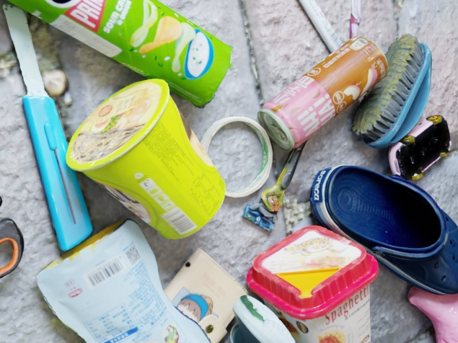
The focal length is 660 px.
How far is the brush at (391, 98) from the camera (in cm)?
78.6
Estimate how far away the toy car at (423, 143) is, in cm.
82.4
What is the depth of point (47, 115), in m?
0.59
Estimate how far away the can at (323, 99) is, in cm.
71.7
